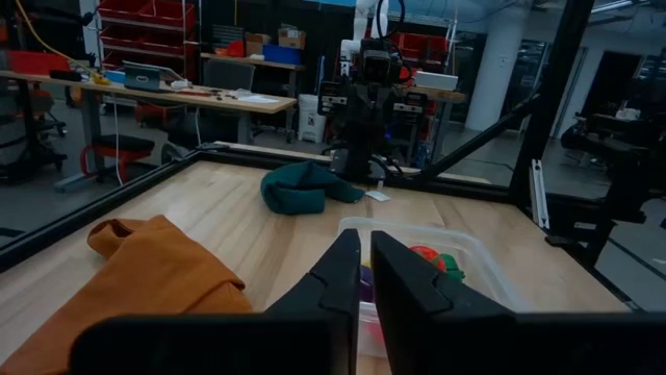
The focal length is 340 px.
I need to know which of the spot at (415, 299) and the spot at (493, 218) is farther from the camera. spot at (493, 218)
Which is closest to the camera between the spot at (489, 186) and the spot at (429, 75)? spot at (489, 186)
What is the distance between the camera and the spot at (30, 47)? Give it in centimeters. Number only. 231.2
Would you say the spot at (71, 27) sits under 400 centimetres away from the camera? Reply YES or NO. YES.
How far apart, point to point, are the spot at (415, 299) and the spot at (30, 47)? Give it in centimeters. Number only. 325.2
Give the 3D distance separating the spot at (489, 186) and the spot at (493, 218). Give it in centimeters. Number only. 15.6
